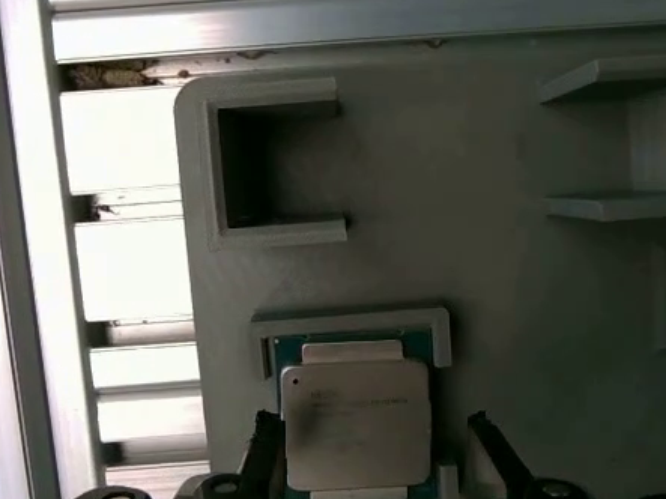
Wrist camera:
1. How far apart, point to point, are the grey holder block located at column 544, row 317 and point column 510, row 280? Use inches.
Roughly 0.6 in in a straight line.
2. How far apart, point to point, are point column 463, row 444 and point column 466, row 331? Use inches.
Roughly 1.4 in in a straight line.
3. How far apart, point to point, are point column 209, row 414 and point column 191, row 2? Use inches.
Roughly 4.9 in in a straight line.
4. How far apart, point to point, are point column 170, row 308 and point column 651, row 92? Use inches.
Roughly 6.0 in in a straight line.
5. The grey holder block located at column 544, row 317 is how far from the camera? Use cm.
It's about 18.1 cm away.
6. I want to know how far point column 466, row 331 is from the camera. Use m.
Its depth is about 0.181 m.
